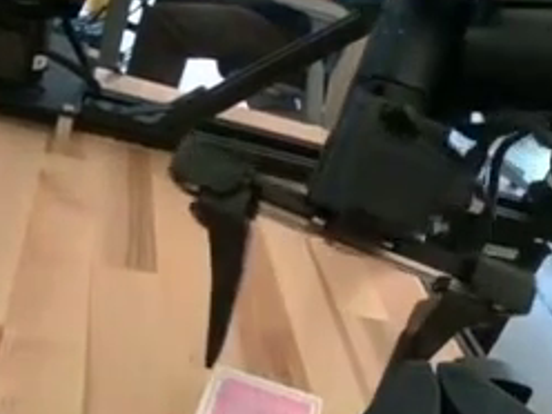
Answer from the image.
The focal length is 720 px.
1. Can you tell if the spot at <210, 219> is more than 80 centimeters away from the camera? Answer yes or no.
No
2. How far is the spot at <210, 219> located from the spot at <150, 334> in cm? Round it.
14
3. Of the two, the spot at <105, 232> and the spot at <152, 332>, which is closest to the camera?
spot at <152, 332>
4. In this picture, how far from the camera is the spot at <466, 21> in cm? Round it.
33
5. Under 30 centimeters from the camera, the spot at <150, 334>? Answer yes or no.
No
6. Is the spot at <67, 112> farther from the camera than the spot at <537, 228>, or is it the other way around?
spot at <537, 228>
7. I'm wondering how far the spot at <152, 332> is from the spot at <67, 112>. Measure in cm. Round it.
28
